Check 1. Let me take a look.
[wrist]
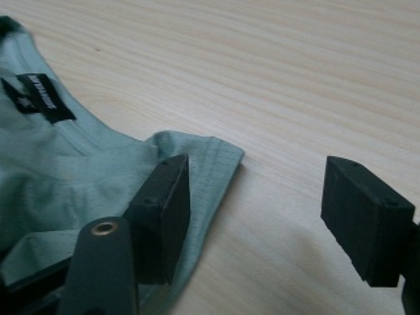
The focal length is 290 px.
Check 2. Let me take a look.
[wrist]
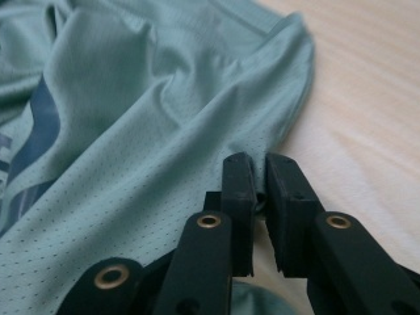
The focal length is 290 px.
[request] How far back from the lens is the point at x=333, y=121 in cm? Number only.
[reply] 13.8
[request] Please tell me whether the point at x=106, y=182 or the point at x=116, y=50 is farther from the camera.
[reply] point at x=116, y=50
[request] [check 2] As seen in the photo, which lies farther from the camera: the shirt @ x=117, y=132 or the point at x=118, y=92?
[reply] point at x=118, y=92
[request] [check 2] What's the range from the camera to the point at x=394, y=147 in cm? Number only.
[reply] 12.7
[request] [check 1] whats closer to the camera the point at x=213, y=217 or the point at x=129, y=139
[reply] point at x=213, y=217
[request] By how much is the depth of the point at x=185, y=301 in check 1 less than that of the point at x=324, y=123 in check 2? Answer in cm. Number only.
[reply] 2.6
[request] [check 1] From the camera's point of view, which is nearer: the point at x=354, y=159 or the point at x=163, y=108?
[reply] point at x=354, y=159
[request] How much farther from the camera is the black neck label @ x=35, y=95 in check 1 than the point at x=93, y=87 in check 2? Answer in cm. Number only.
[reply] 2.5
